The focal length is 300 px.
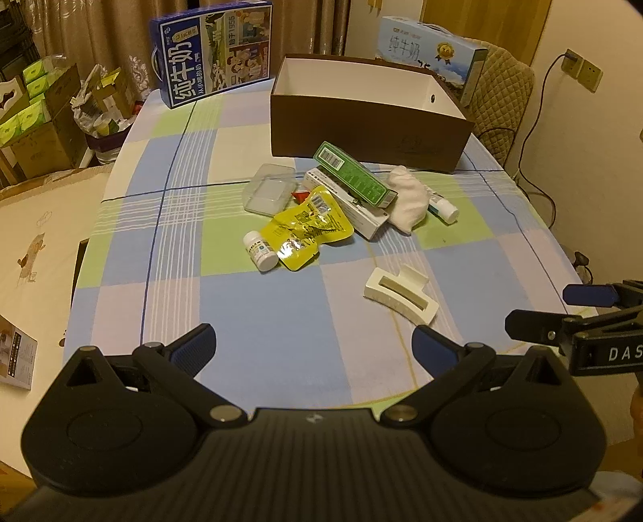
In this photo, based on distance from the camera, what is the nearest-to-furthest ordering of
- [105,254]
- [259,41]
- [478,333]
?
[478,333] → [105,254] → [259,41]

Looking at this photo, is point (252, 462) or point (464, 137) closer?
point (252, 462)

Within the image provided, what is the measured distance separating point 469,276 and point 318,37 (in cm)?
148.6

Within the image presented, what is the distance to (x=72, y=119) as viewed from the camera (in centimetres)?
83.2

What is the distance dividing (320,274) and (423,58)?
64.0 centimetres

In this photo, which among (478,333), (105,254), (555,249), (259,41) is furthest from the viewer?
(259,41)

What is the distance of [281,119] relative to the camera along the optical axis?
0.43 meters

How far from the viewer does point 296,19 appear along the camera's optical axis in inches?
47.75

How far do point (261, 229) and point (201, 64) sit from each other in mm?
465

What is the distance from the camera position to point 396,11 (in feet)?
2.44

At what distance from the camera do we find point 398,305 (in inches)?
12.61

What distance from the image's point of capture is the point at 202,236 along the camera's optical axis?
1.263 ft

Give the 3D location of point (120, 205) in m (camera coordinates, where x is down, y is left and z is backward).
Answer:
(-0.079, 0.312, -0.406)

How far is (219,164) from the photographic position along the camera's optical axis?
1.554 feet

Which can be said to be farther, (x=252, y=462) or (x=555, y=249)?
(x=555, y=249)

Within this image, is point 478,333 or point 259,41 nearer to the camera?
point 478,333

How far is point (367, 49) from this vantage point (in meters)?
1.08

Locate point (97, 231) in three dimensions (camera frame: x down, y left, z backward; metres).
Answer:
(-0.037, 0.334, -0.375)

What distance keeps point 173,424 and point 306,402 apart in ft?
0.80

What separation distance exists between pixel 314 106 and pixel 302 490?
45.8 cm

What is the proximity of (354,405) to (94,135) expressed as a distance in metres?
1.27

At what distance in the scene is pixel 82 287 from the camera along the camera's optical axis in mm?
316

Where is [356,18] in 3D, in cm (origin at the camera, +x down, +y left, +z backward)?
(-113.7, -20.5, -110.1)
